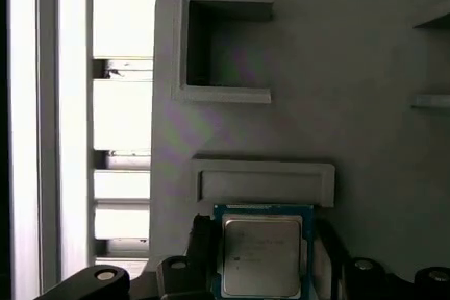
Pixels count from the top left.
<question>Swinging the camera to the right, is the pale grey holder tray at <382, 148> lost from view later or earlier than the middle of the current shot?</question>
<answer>later</answer>
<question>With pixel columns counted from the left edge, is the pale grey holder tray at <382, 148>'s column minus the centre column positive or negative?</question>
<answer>positive</answer>
